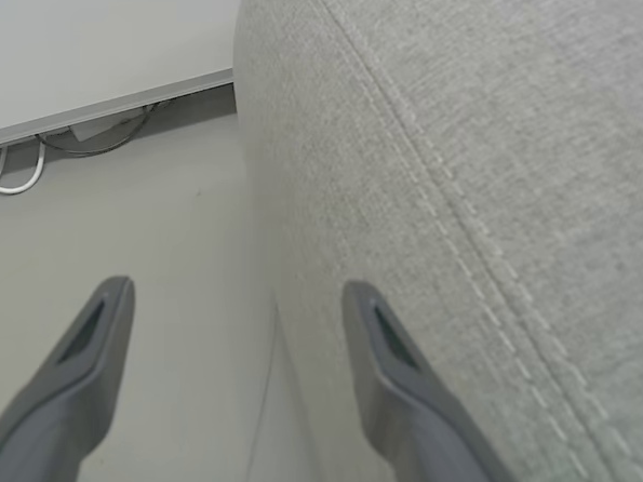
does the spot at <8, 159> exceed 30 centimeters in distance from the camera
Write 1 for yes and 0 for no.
1
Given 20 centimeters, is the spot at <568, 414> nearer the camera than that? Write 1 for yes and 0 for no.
1
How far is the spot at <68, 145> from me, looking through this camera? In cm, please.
71.3 centimeters.
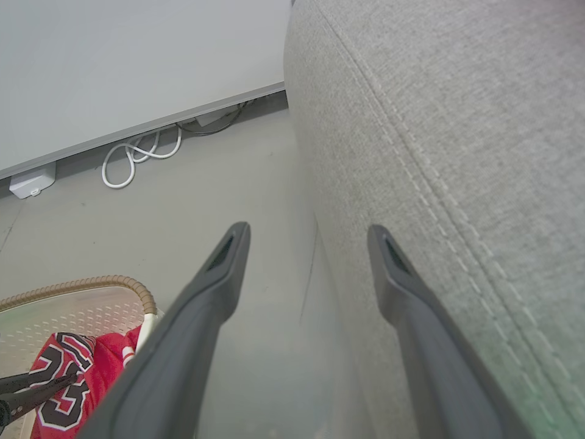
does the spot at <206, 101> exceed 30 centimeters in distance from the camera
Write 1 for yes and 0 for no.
1
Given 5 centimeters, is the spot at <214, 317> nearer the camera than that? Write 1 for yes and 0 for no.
0
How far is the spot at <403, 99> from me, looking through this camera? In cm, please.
12.6 centimeters.
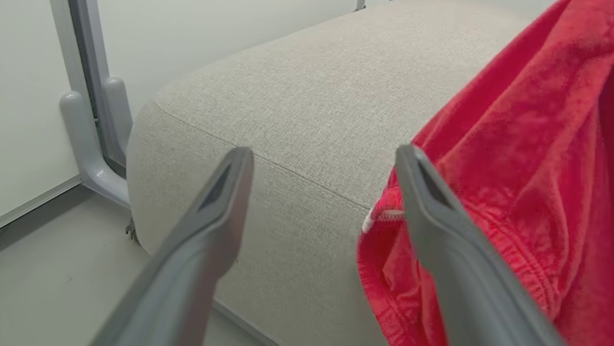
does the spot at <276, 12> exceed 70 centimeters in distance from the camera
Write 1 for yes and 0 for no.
1
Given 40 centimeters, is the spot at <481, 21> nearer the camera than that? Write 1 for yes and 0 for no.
0
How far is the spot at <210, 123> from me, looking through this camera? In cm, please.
42.3 centimeters.
